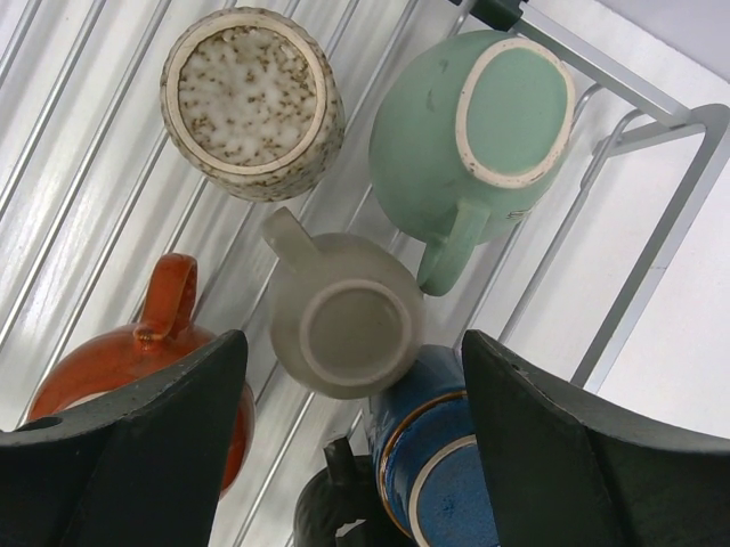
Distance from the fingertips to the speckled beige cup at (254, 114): 90 mm.
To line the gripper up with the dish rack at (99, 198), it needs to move 138 mm left.
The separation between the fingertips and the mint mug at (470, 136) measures 79 mm.
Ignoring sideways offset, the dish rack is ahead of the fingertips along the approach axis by 106 mm.
